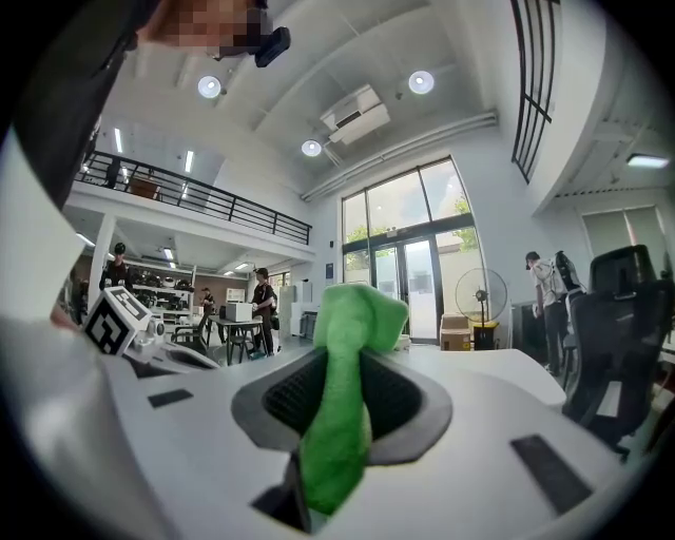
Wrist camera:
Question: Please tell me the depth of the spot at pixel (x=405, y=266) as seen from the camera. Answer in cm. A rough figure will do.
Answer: 368 centimetres

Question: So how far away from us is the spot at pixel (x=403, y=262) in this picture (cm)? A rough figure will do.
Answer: 373 centimetres

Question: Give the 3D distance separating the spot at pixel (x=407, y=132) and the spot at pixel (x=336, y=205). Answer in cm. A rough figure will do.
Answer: 305 centimetres

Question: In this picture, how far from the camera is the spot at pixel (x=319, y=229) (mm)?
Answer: 5265 millimetres

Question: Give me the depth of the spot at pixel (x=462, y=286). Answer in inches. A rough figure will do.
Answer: 98 inches

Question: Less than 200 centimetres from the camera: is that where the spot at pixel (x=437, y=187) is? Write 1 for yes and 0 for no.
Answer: 0

